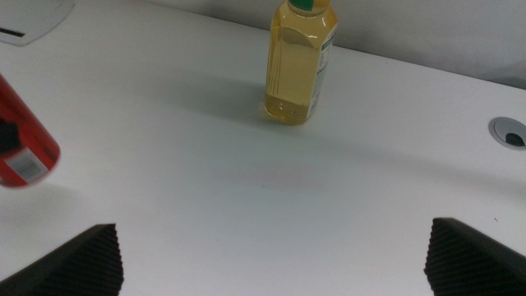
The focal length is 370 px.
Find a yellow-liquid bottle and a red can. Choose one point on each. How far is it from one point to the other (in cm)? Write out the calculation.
Yellow-liquid bottle: pixel (306, 20), depth ≈ 35.1 cm
Red can: pixel (29, 150), depth ≈ 28.6 cm
Offset in the image plane ≈ 25.2 cm
Depth offset = 35.1 − 28.6 = 6.5 cm
Distance = √(offset in the image plane² + depth offset²) = √(25.2² + 6.5²) = 26.0 cm
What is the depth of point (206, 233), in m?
0.362
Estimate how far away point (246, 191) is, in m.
0.396
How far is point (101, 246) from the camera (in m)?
0.106
